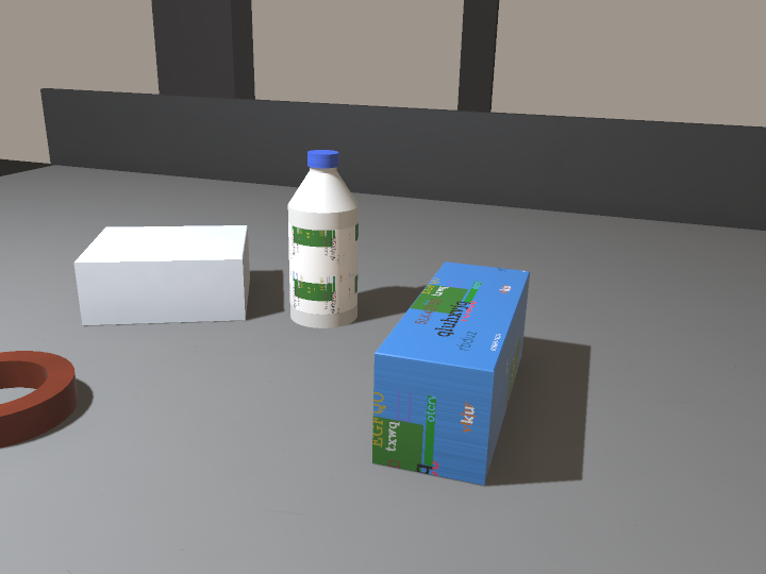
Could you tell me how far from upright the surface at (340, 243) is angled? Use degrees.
approximately 0 deg

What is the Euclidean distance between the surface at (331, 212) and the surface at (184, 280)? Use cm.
approximately 16.2cm

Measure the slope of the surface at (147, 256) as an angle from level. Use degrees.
approximately 2 deg

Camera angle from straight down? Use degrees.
approximately 70 deg

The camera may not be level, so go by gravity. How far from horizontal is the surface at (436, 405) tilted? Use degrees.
approximately 90 deg

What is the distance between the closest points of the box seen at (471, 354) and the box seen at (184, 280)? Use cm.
approximately 20.0cm

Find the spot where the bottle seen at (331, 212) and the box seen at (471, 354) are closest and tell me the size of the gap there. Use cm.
approximately 10.0cm

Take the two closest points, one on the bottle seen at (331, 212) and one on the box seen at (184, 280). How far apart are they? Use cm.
approximately 4.6cm

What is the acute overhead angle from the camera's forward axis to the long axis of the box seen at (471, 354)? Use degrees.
approximately 17 deg

